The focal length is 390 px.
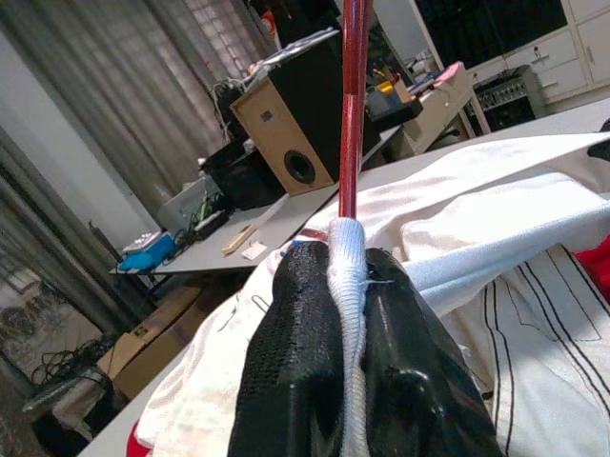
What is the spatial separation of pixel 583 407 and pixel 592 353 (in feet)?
0.144

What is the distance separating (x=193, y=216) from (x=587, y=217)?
4.948 feet

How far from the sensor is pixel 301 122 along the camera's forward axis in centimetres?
102.7

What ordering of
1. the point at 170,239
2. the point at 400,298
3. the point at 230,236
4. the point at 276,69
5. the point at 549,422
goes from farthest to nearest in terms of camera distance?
the point at 170,239
the point at 230,236
the point at 276,69
the point at 549,422
the point at 400,298

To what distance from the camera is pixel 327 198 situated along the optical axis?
1.005 meters

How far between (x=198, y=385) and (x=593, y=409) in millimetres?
252

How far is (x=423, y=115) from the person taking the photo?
1.295 metres

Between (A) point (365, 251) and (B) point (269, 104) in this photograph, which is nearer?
(A) point (365, 251)

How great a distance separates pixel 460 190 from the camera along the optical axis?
259mm

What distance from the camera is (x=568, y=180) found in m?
0.229

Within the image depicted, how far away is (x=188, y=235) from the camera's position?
1.489 metres

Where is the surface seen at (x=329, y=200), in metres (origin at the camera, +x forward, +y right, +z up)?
(0.992, 0.055, 0.073)

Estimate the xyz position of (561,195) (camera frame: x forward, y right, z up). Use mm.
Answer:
(215, 143, 19)

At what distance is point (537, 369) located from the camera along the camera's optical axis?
19.8 centimetres

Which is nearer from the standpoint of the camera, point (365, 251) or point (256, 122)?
point (365, 251)

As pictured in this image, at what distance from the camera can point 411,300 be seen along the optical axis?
0.068 meters

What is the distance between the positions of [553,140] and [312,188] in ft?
2.988
